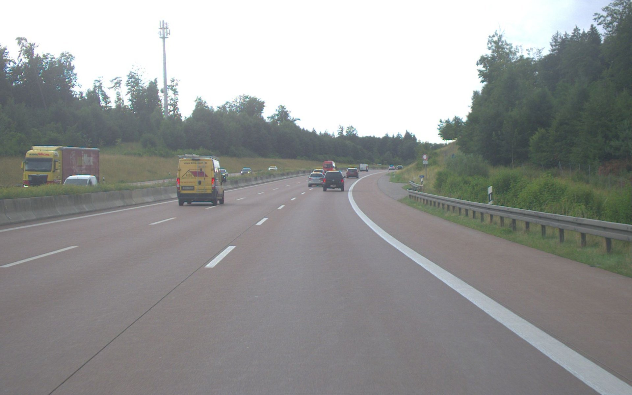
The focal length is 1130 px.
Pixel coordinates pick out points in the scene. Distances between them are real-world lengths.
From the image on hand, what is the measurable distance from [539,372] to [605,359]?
966mm

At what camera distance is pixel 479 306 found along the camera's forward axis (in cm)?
1360

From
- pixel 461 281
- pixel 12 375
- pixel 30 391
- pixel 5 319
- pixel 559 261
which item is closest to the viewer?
pixel 30 391

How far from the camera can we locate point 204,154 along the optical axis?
5769 centimetres

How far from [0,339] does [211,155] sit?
156 feet

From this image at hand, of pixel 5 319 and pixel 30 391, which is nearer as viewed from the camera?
pixel 30 391

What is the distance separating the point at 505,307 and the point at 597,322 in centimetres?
155

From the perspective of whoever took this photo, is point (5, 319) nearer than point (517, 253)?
Yes

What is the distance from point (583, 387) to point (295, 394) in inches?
84.1

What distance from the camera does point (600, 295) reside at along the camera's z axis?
590 inches

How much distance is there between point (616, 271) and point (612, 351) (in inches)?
362

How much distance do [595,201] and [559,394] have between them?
31.9 metres

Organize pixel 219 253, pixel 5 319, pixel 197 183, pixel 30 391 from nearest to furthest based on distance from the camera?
pixel 30 391 → pixel 5 319 → pixel 219 253 → pixel 197 183

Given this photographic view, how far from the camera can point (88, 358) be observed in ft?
31.1

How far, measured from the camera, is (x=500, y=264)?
66.0 feet

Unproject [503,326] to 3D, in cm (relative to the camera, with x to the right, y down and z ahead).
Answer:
(199, 138, 1184)

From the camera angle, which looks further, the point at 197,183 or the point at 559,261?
the point at 197,183

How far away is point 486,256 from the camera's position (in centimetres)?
2207

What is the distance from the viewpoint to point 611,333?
11214 millimetres

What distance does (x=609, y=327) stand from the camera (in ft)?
38.4

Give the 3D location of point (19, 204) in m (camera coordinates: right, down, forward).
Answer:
(-9.80, 0.35, 37.59)

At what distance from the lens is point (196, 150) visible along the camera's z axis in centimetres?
5703

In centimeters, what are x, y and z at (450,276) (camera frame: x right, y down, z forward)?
(215, 130, 1778)
